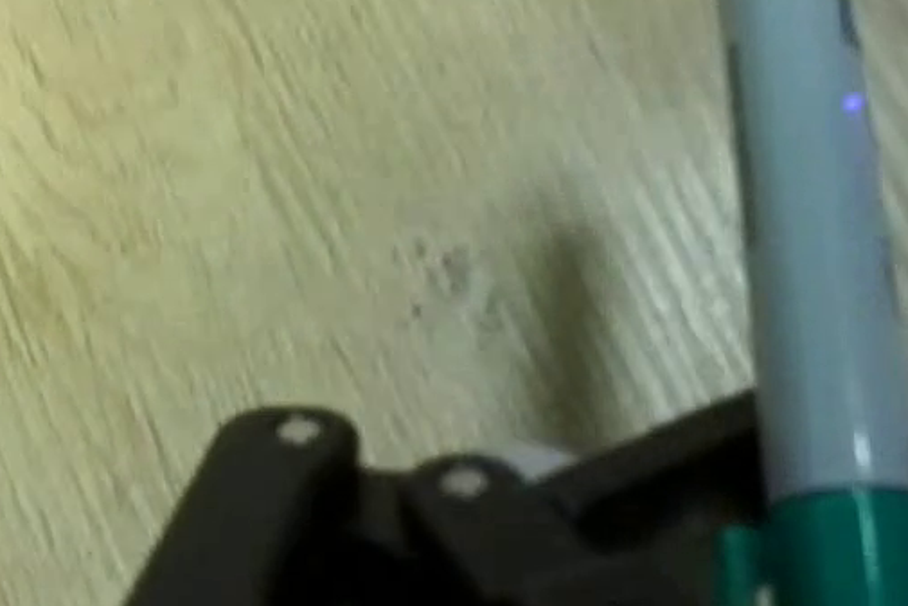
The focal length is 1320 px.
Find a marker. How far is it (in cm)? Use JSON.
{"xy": [856, 554], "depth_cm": 12.3}
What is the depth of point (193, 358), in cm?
24.1
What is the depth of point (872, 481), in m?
0.13
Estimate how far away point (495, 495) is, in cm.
11.8
